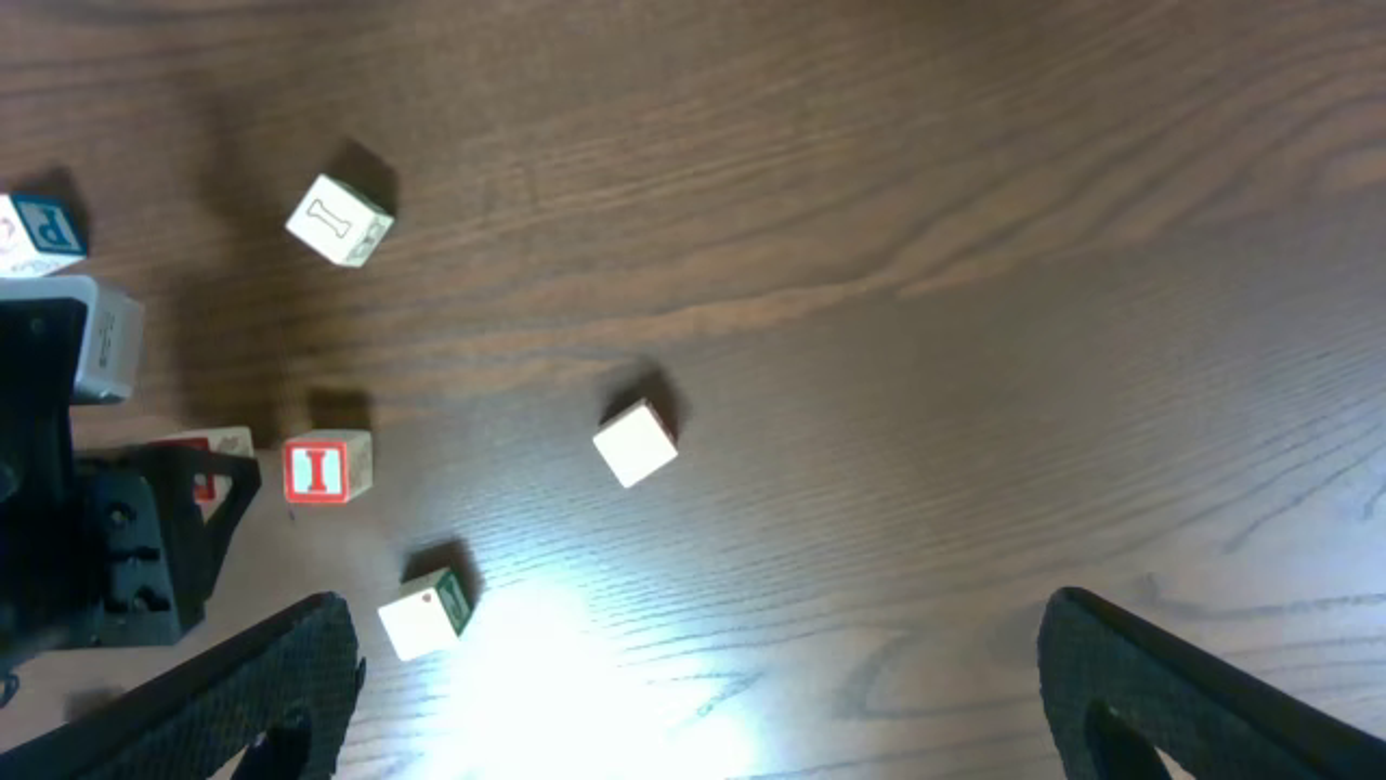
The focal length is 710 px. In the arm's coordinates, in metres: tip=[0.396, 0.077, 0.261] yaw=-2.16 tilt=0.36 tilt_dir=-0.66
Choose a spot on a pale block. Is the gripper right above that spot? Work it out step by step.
Pale block: pixel (633, 440)
Spot straight below the gripper: (675, 418)
Offset right in the image ≈ -0.019 m
Offset up in the image ≈ -0.007 m
Image right, in the arm's axes = (cos(yaw), sin(yaw)) = (cos(-2.16), sin(-2.16)) = (-0.556, -0.831)
Image up, in the arm's axes = (-sin(yaw), cos(yaw)) = (0.831, -0.556)
Move = offset right * image right + offset up * image up = -0.019 * (-0.556, -0.831) + (-0.007) * (0.831, -0.556) = (0.005, 0.020) m
Goal = tip + move = (0.396, 0.077) + (0.005, 0.020) = (0.401, 0.097) m
Distance to move = sqrt(0.005^2 + 0.020^2) = 0.021 m
Lined up (within 0.02 m)? 0.021 >= 0.02, so no
